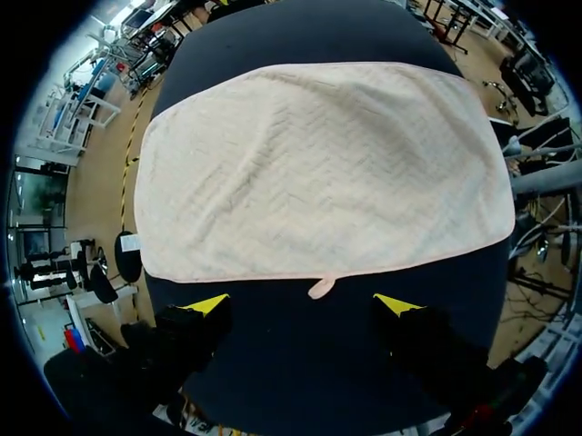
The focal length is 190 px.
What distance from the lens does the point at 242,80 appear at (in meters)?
0.24

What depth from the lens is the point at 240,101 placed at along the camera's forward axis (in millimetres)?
237

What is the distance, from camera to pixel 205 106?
9.76 inches

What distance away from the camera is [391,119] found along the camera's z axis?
20.7 cm

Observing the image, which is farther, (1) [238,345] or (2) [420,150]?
(1) [238,345]

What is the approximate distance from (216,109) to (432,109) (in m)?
0.33

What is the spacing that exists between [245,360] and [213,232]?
0.668ft

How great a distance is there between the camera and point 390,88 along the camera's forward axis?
20.7 centimetres

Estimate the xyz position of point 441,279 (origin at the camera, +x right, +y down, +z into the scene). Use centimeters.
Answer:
(19.6, 7.5, 20.5)

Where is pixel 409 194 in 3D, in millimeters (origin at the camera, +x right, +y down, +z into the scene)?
(136, -37, 208)

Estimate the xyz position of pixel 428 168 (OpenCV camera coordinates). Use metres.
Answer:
(0.170, -0.074, 0.203)

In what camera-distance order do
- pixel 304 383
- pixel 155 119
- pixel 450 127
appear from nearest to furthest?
pixel 450 127
pixel 304 383
pixel 155 119

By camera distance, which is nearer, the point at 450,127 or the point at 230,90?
the point at 450,127

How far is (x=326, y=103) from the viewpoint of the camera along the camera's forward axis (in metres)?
0.22

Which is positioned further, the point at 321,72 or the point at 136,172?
the point at 136,172

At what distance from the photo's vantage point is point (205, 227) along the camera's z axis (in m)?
0.24

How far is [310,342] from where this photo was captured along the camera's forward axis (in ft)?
0.75

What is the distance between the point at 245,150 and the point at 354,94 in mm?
169

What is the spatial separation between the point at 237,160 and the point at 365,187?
0.17m

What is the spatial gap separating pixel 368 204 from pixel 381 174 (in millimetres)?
41

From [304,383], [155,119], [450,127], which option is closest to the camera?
[450,127]

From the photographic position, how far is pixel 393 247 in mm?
213

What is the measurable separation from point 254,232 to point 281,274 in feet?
0.20
